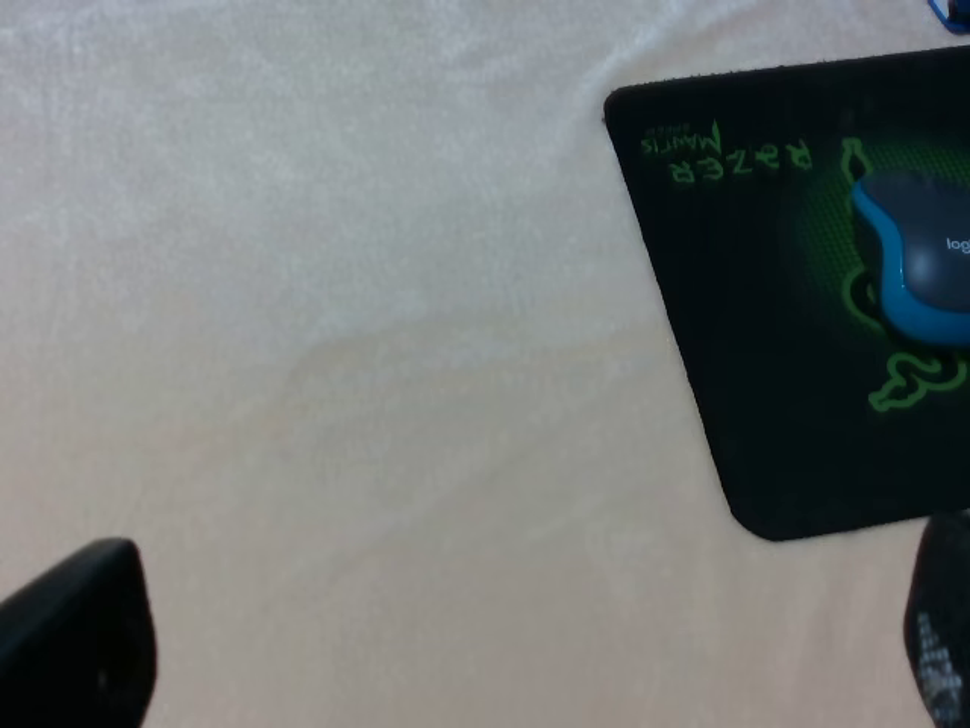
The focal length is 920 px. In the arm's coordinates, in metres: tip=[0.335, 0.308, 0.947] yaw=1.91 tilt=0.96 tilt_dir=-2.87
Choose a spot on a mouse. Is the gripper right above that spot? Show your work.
Mouse: pixel (911, 223)
Spot straight below the gripper: below the picture
Gap right in the picture ≈ 0.191 m
Gap up in the picture ≈ 0.218 m
Picture right, in the arm's axes = (cos(yaw), sin(yaw)) = (cos(1.91), sin(1.91)) = (-0.333, 0.943)
Picture up, in the arm's axes = (-sin(yaw), cos(yaw)) = (-0.943, -0.333)
Move = gap right × picture right + gap up × picture up = 0.191 × (-0.333, 0.943) + 0.218 × (-0.943, -0.333) = (-0.269, 0.108) m
New position = tip + move = (0.335, 0.308) + (-0.269, 0.108) = (0.066, 0.416) m
Length of the move = √((-0.269)² + 0.108²) = 0.290 m
Lined up (within 0.02 m)? 0.290 ≥ 0.02, so no
